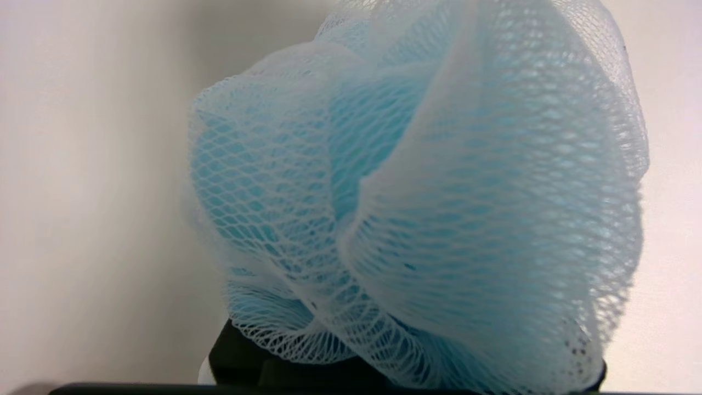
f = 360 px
> At what distance from the camera does the point at column 82, row 150 appear? Roughly is fine.
16 cm from the camera.
> At what distance from the camera does the point at column 622, row 352 appear? Roughly is fine.
19 cm from the camera.
> At what distance from the camera does the point at column 85, row 277 appear? Roughly is fine.
17 cm from the camera.
> At what distance from the camera does the point at column 669, row 361 appear? Roughly is fine.
19 cm from the camera.
> At what distance from the camera does the point at column 153, row 275 appear? Roughly is fine.
17 cm from the camera.
> At what distance from the camera does the point at column 178, row 196 appear? Roughly is fine.
17 cm from the camera.
